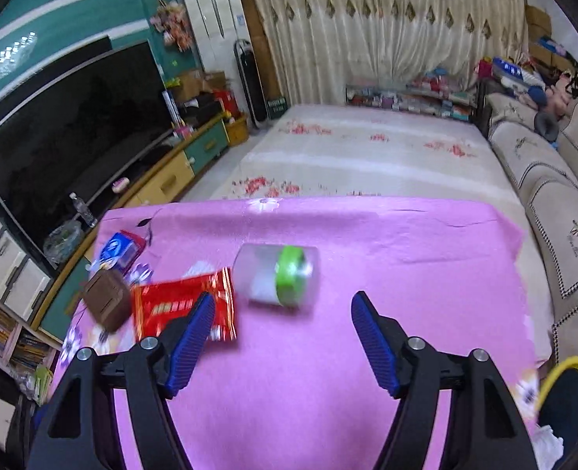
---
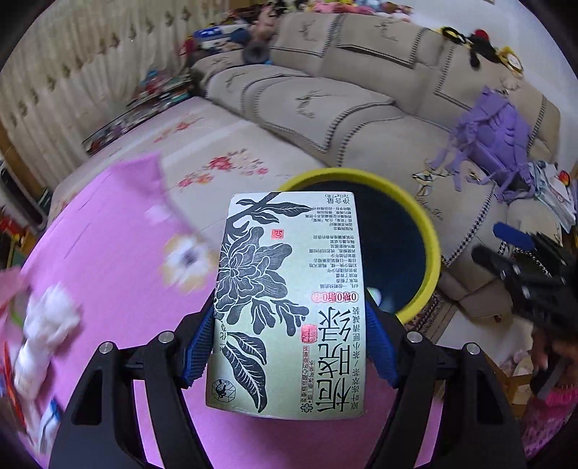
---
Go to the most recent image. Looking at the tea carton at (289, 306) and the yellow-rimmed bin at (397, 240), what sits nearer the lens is the tea carton.
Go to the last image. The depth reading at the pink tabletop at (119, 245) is 196mm.
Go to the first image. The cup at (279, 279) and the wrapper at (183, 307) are 95mm apart.
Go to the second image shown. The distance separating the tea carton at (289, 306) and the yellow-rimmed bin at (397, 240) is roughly 267mm.
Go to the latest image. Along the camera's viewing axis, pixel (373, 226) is 336mm out.
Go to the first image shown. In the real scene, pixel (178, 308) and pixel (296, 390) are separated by 129mm, point to point.
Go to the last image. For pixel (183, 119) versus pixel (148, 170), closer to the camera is pixel (148, 170).
